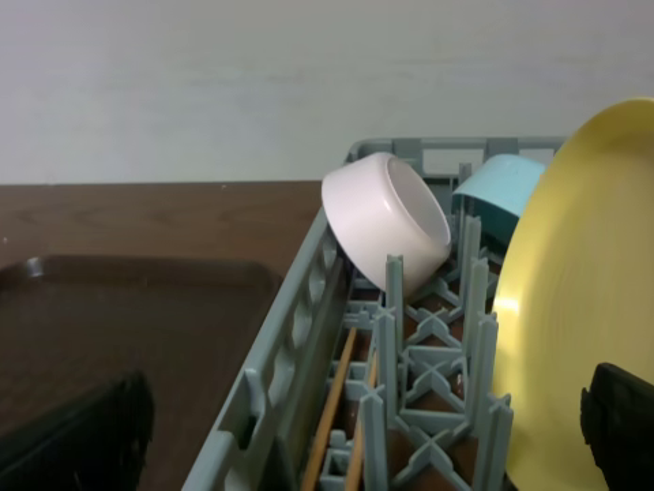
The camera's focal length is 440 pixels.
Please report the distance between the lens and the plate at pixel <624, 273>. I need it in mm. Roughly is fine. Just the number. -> 201
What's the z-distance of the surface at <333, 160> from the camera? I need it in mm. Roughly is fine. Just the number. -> 607
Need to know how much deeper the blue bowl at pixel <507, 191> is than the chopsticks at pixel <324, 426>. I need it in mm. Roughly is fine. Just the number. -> 42
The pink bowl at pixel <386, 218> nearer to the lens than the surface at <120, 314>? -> yes
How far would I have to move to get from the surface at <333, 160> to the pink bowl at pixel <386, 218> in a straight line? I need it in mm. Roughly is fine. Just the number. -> 321
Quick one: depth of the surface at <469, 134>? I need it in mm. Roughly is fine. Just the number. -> 558
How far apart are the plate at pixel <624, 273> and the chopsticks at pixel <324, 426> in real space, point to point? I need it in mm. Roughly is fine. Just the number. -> 182
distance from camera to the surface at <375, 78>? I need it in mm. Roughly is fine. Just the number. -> 545
